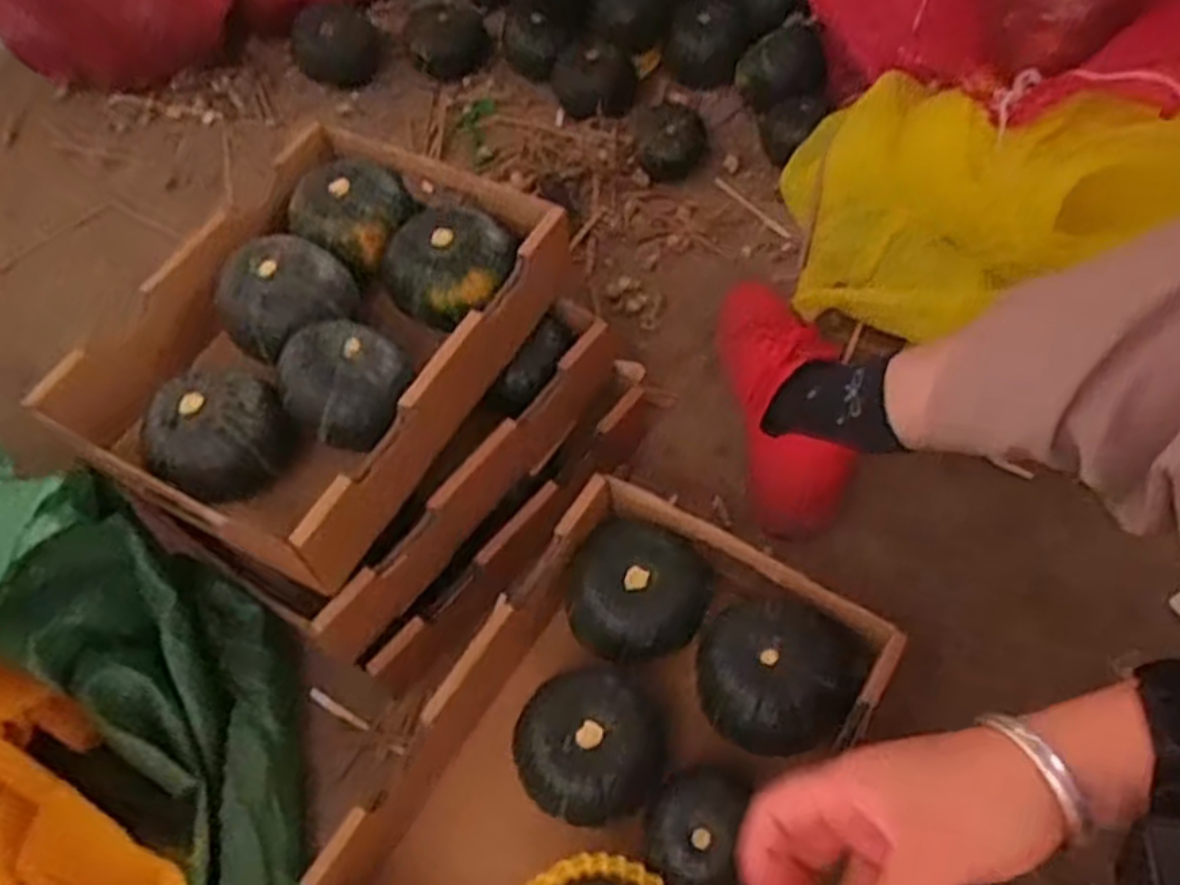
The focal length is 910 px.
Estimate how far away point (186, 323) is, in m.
0.598
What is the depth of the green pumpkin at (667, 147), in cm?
92.0
